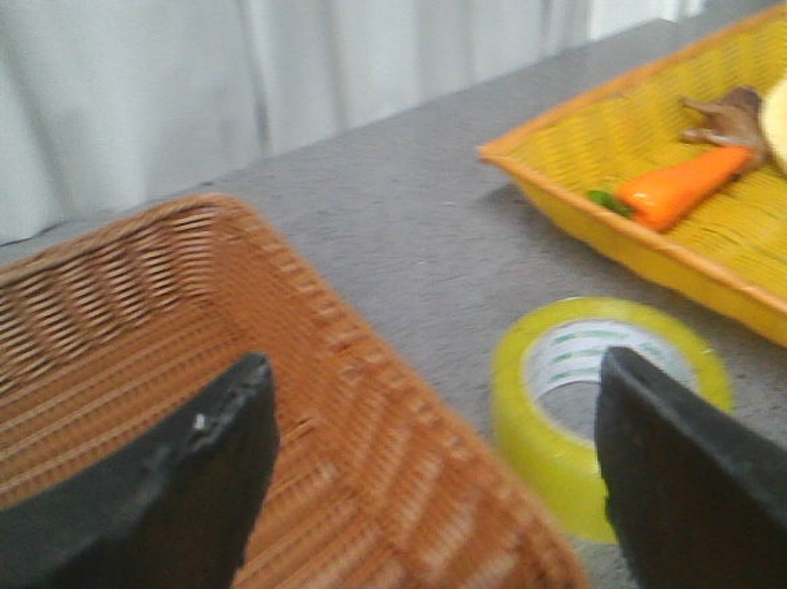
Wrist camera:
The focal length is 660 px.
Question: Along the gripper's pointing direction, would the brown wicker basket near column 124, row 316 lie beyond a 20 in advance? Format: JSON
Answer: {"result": false}

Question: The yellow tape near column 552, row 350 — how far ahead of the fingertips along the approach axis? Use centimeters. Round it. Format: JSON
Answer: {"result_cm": 21}

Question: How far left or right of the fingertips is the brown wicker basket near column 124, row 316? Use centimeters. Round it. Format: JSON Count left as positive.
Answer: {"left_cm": 19}

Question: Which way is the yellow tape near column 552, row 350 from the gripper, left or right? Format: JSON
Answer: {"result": "right"}

